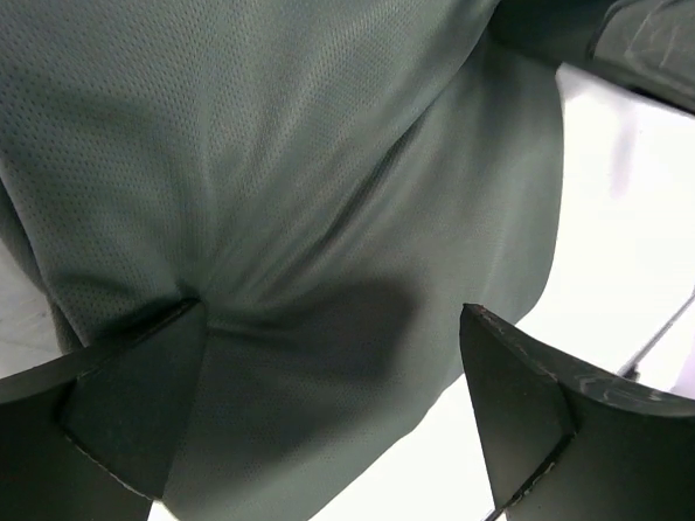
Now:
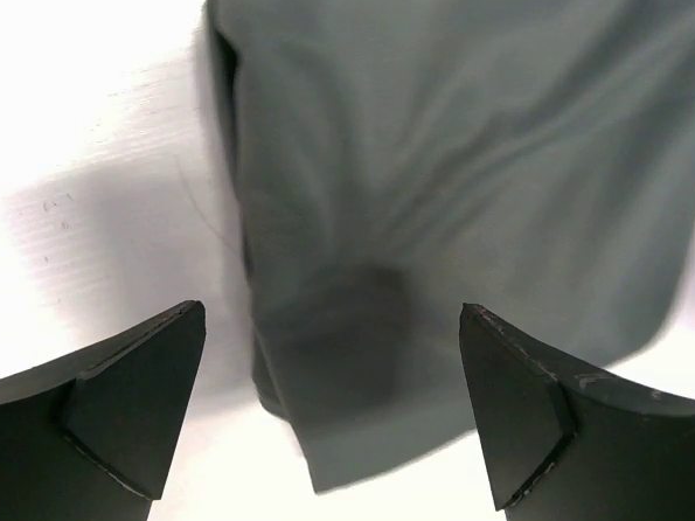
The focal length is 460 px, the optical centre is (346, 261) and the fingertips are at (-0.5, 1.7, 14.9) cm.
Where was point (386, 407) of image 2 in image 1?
[282, 457]
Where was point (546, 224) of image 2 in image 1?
[419, 215]
